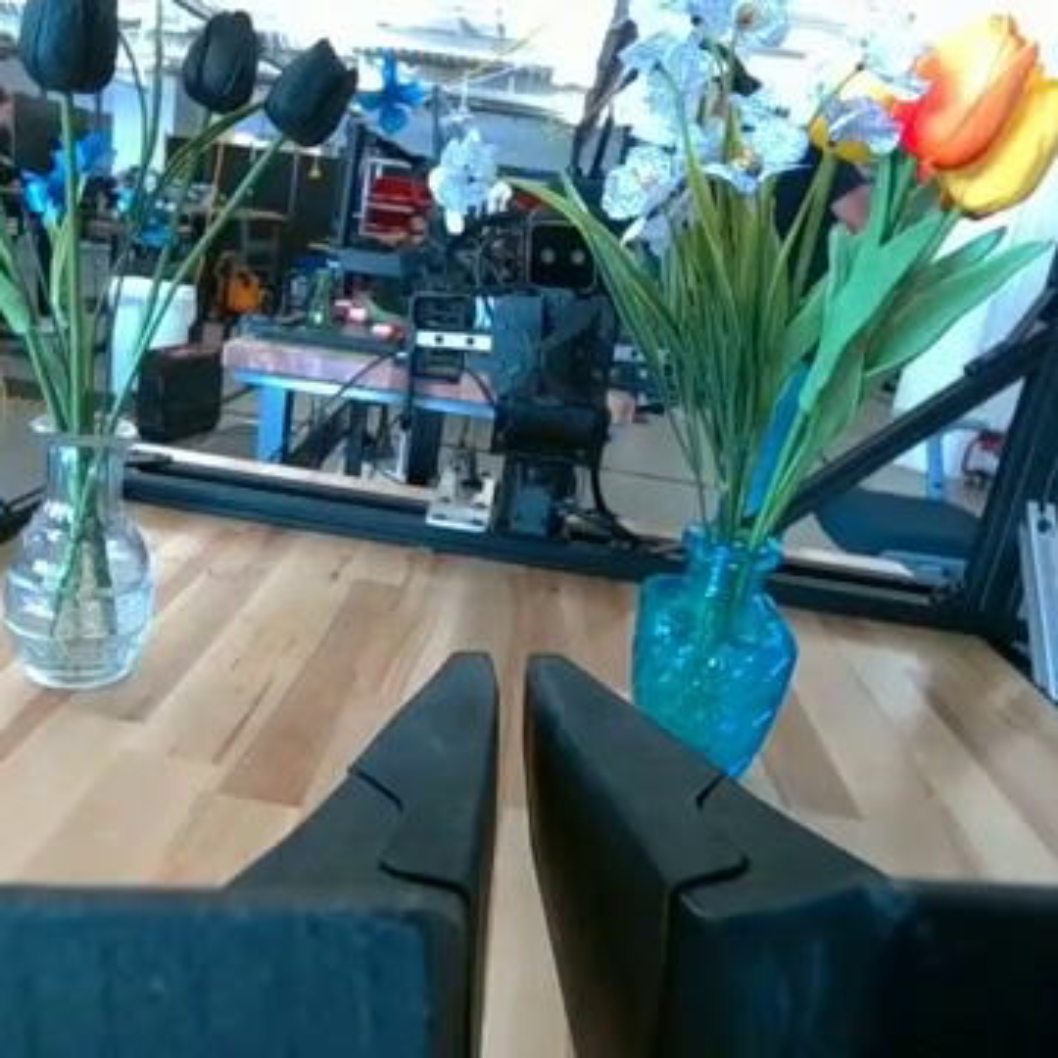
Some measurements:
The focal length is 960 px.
As the image shows it, is the blue vase at <712, 636> left or right of the near-black flower at <310, 98>?
(A) right
(B) left
A
Is the near-black flower at <310, 98> too wide for the robot's fingers, which open to 2.6 centimeters?
(A) Yes
(B) No
A
Image question: is the near-black flower at <310, 98> up or down from the blue vase at <712, 636>?
(A) down
(B) up
B
